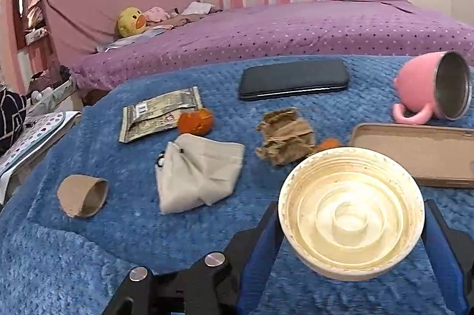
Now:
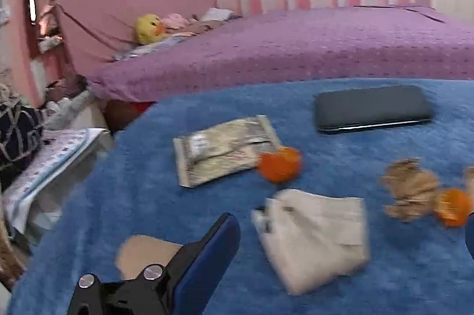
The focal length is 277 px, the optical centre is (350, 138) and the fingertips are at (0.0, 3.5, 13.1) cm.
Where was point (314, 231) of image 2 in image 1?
[194, 167]
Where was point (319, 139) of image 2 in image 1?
[238, 105]
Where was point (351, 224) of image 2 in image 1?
[227, 164]
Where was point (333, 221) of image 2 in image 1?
[212, 160]
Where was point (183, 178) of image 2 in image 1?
[122, 136]
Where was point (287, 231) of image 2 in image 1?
[172, 166]
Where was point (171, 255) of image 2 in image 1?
[93, 184]
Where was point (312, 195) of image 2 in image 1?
[200, 139]
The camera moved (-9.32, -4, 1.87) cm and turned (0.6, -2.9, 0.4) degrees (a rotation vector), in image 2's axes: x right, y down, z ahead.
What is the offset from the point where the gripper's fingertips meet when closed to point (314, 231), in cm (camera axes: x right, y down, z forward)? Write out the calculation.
Same point in image 1: (194, 167)
Lens distortion: too large to triangulate
Depth by eye ≈ 18.7 cm
Right of the camera ≈ -2.6 cm
Down from the camera ≈ 6.6 cm
From the fingertips = (right, down, depth) − fingertips = (-2.6, 6.6, 18.7) − (0.0, 3.5, 13.1) = (-2.6, 3.1, 5.6) cm
Would the fingertips close on that exact spot? no
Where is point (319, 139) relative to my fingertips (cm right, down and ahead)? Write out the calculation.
Same point in image 1: (238, 105)
Lens distortion: too large to triangulate
Depth by eye ≈ 32.8 cm
Right of the camera = (x − centre x) × depth ÷ focal length = (319 − 350) × 32.8 ÷ 277 = -3.7 cm
Down from the camera = (y − centre y) × depth ÷ focal length = (139 − 138) × 32.8 ÷ 277 = 0.1 cm
From the fingertips = (right, down, depth) − fingertips = (-3.7, 0.1, 32.8) − (0.0, 3.5, 13.1) = (-3.7, -3.4, 19.7) cm
Would the fingertips close on that exact spot? no
